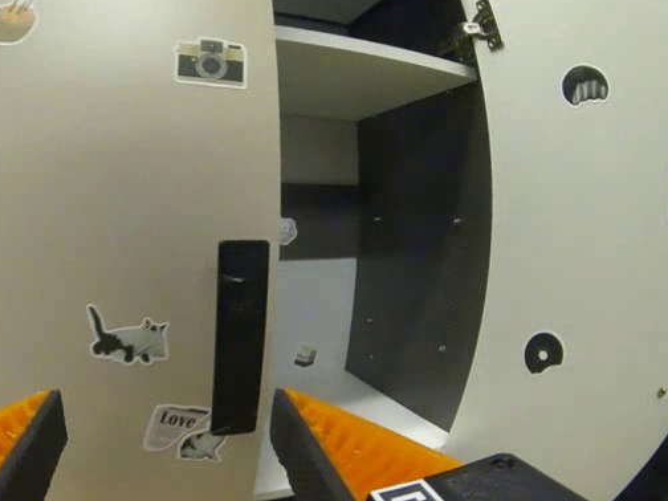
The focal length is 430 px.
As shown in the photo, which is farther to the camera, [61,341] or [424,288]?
[424,288]

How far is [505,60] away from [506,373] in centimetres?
32.5

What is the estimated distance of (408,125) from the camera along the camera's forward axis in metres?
0.509

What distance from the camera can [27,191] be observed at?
0.194 metres

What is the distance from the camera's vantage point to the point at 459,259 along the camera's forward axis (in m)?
0.455

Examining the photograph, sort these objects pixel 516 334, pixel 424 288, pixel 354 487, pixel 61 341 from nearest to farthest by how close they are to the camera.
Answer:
1. pixel 354 487
2. pixel 61 341
3. pixel 516 334
4. pixel 424 288

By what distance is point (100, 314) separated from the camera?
8.89 inches

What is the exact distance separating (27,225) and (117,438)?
17.9cm

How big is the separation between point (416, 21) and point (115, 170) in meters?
0.424

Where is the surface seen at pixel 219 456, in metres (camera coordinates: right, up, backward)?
(-0.070, -0.178, -0.280)

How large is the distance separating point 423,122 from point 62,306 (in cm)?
44.0

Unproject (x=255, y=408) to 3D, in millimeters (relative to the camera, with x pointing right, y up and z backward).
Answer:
(-41, -111, -243)

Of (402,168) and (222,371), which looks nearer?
(222,371)

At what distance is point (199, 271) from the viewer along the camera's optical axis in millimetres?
251

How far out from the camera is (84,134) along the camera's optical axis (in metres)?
0.207

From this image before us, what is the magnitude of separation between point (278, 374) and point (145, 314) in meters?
0.407

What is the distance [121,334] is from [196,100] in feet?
0.576

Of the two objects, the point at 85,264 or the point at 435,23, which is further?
the point at 435,23

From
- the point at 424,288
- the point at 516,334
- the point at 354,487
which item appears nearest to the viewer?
the point at 354,487

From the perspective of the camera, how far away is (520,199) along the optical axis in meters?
0.372

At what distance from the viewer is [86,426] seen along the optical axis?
23.2 cm

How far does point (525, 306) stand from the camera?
36.8 cm

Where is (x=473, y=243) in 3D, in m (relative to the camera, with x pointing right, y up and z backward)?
(0.150, 0.005, -0.433)
